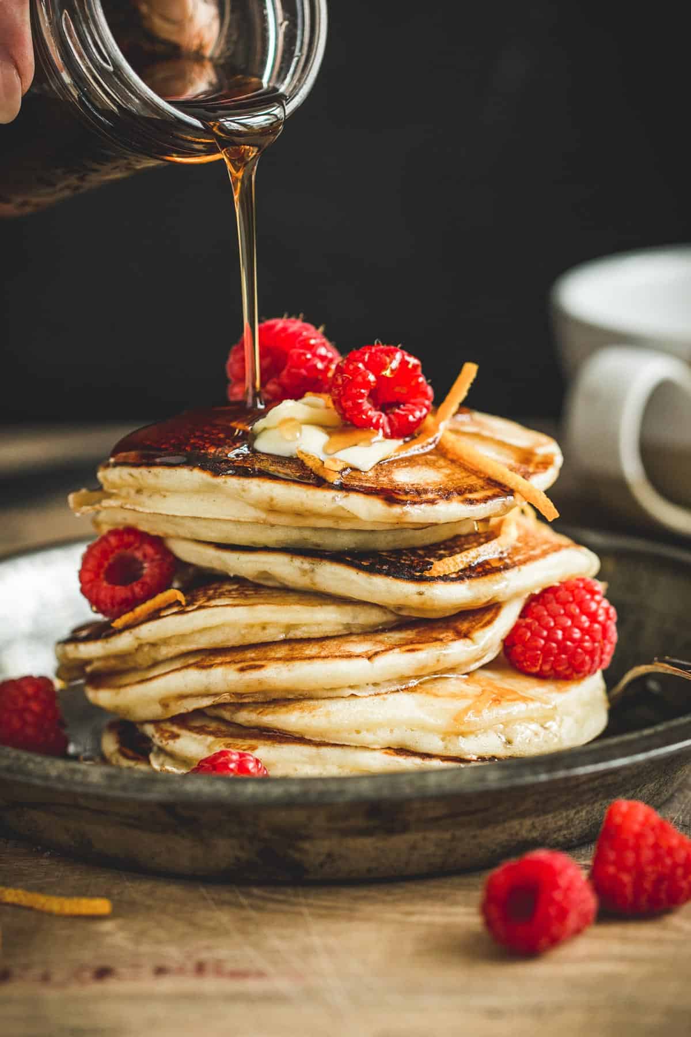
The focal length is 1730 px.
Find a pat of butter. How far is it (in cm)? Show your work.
Pixel: (314, 435)
Opposite edges: (256, 421), (391, 453)
Span in pixels = sqrt((391 - 256)^2 + (453 - 421)^2) = 139 px
Actual span: about 2.9 cm
Depth = focal length * actual span / span in pixels = 1730 * 2.9 / 139 = 36.1 cm
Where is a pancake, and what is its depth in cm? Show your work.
Pixel: (310, 496)
Opposite edges: (98, 471), (555, 477)
Span in pixels = sqrt((555 - 98)^2 + (477 - 471)^2) = 457 px
Actual span: about 9.4 cm
Depth = focal length * actual span / span in pixels = 1730 * 9.4 / 457 = 35.6 cm
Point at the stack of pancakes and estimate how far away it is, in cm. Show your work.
Pixel: (330, 606)
Opposite edges: (61, 643), (592, 572)
Span in pixels = sqrt((592 - 61)^2 + (643 - 572)^2) = 536 px
Actual span: about 11.1 cm
Depth = focal length * actual span / span in pixels = 1730 * 11.1 / 536 = 35.8 cm
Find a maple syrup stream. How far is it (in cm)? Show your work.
Pixel: (242, 176)
Opposite edges: (247, 94), (251, 409)
Span in pixels = sqrt((251 - 247)^2 + (409 - 94)^2) = 315 px
Actual span: about 6.8 cm
Depth = focal length * actual span / span in pixels = 1730 * 6.8 / 315 = 37.3 cm
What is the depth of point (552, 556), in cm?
37.6
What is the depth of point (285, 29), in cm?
39.7
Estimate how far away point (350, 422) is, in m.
0.36
